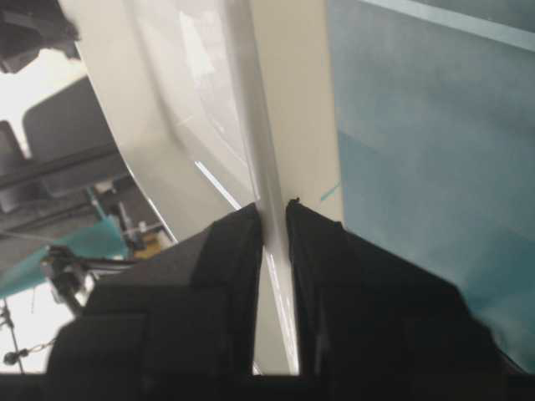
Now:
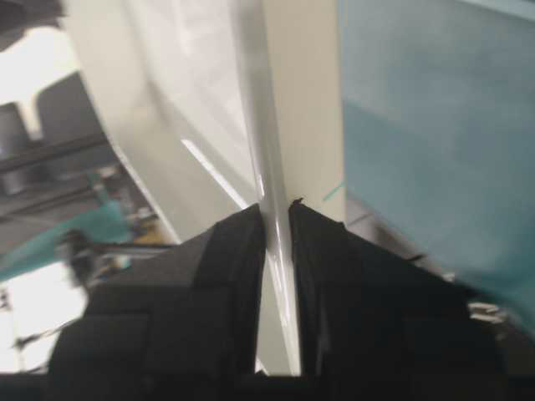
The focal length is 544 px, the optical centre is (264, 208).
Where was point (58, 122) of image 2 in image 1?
[51, 139]
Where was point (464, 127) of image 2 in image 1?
[429, 145]
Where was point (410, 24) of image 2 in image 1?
[371, 42]
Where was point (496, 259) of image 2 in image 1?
[469, 278]
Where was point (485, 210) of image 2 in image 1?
[454, 229]
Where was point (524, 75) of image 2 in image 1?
[482, 93]
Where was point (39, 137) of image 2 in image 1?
[29, 155]
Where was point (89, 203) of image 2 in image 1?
[86, 218]
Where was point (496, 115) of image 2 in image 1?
[459, 133]
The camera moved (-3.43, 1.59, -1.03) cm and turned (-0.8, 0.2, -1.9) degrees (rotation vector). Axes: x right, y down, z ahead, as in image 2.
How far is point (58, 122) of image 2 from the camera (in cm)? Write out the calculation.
In image 1: (51, 139)
Lens distortion: small
Corrected for the turn = (51, 139) rotated by (0.8, -0.2, 1.9) degrees = (51, 124)
Disparity in x = 51 - 58 = -7 px, too small to triangulate
Estimated depth: about 306.8 cm
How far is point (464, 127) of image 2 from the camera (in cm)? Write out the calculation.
In image 1: (429, 145)
Lens distortion: small
Corrected for the turn = (429, 145) rotated by (0.8, -0.2, 1.9) degrees = (429, 143)
Disparity in x = 429 - 464 = -35 px
Pixels from centre = 429 - 264 = 165 px
Depth = (focal length * move right - pixels from centre * move ahead) / disparity = (544 * (-3.43) - 165 * (-1.03)) / (-35) = (-1865.92 - (-169.95)) / (-35) = -1695.97 / (-35) = 48.5 cm
